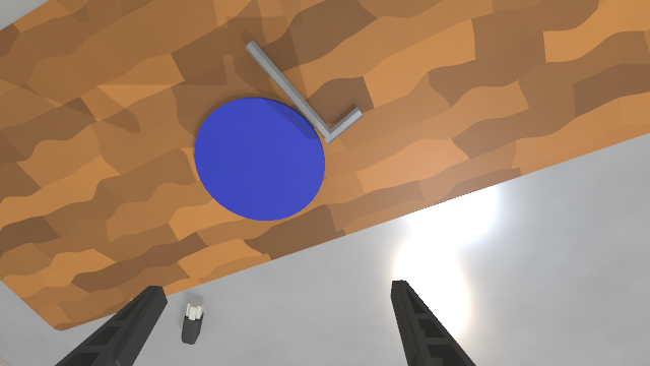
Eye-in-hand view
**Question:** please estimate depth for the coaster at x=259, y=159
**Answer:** 0.20 m

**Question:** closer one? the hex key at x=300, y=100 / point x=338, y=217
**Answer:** the hex key at x=300, y=100

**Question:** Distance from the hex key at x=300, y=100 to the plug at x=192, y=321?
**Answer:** 0.21 m

